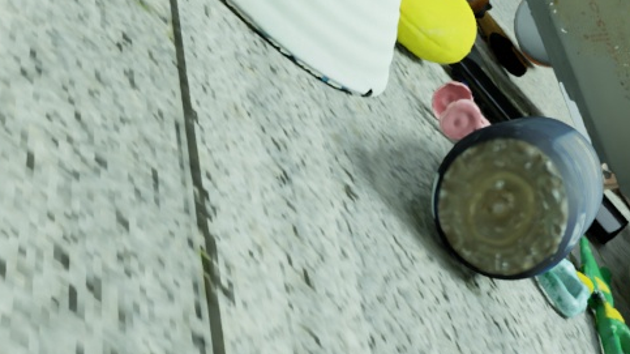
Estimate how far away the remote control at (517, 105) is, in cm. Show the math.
Edges: (466, 57), (618, 234)
True size across the view ~ 13.8 cm
Apparent size = sqrt((618 - 466)**2 + (234 - 57)**2) = 233 px
Focal length ~ 1200 px
Depth = focal length * true size / apparent size = 1200 * 13.8 / 233 = 71.1 cm
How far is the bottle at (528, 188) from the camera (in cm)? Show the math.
Edges: (432, 197), (603, 197)
True size across the view ~ 7.0 cm
Apparent size = 603 - 432 = 171 px
Depth = focal length * true size / apparent size = 1200 * 7.0 / 171 = 49.1 cm
